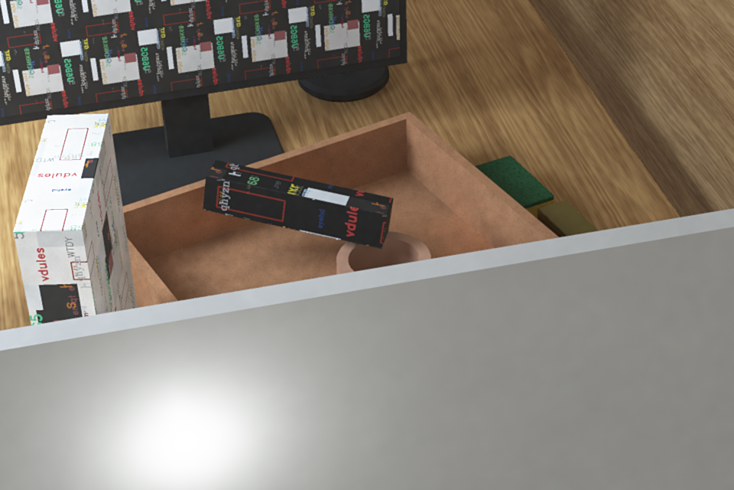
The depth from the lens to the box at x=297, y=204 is 6 ft.
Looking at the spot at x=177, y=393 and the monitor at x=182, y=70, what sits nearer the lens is the spot at x=177, y=393.
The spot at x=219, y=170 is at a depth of 6 ft.
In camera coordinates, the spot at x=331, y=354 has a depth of 4 ft.
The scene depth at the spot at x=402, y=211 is 6 ft.
